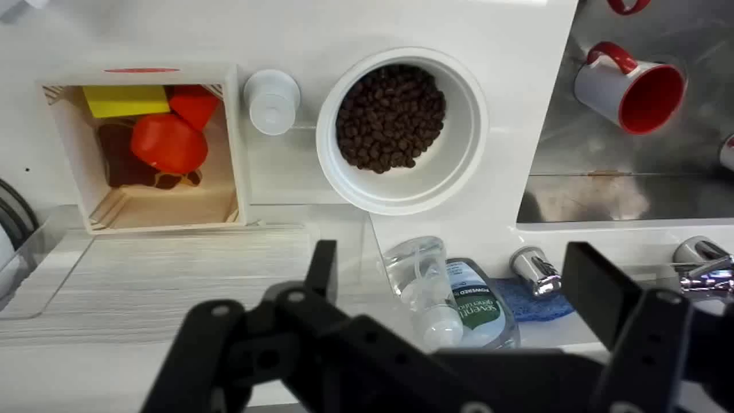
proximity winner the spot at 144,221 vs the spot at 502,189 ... the spot at 144,221
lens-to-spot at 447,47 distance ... 39.3 cm
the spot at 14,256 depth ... 39.0 cm
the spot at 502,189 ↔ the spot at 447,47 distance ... 17.3 cm
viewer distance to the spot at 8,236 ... 40.1 cm
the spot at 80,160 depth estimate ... 35.4 cm
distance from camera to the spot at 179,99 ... 35.1 cm
